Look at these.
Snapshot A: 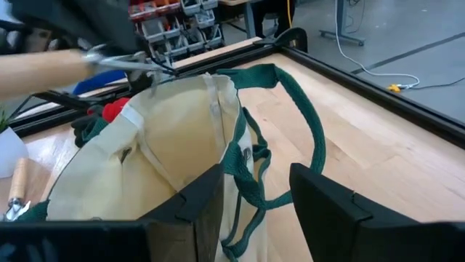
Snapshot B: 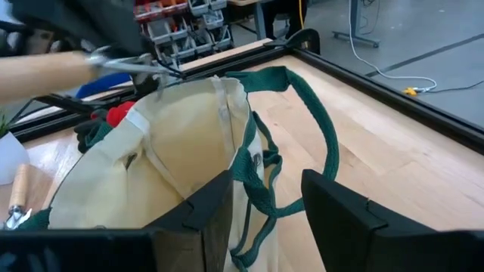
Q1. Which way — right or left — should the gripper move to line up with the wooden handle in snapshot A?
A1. left

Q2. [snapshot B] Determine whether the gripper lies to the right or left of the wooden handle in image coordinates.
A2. right

